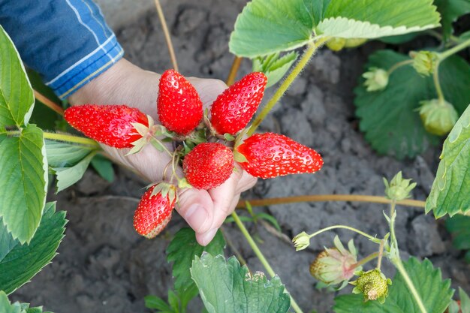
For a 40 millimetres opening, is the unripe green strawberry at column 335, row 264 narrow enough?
yes

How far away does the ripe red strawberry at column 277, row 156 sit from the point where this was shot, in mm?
483 millimetres

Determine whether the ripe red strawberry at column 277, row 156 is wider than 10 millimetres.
yes

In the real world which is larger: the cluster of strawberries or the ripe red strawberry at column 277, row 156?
the cluster of strawberries

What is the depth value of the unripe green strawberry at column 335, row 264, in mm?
540 millimetres

